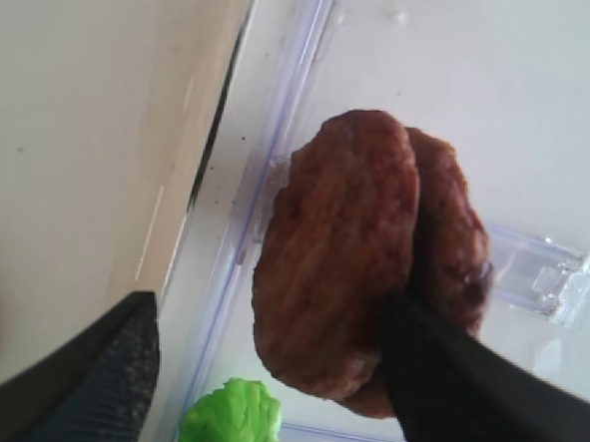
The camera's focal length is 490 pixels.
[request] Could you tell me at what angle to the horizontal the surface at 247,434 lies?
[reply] 81 deg
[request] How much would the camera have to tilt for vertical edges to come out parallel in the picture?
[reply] 67 deg
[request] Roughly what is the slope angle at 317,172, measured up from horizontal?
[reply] 73 deg
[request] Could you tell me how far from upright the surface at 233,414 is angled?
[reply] 50 deg
